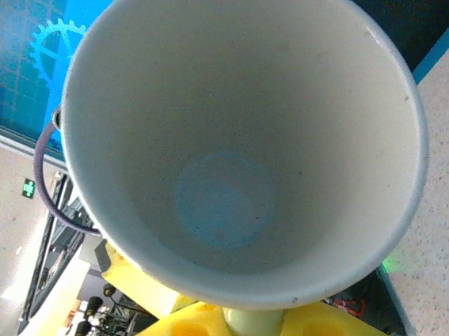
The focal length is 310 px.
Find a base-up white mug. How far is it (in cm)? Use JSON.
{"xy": [303, 91], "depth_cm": 9.7}
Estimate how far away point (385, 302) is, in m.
0.401
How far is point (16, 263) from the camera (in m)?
4.526
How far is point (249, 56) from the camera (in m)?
0.092
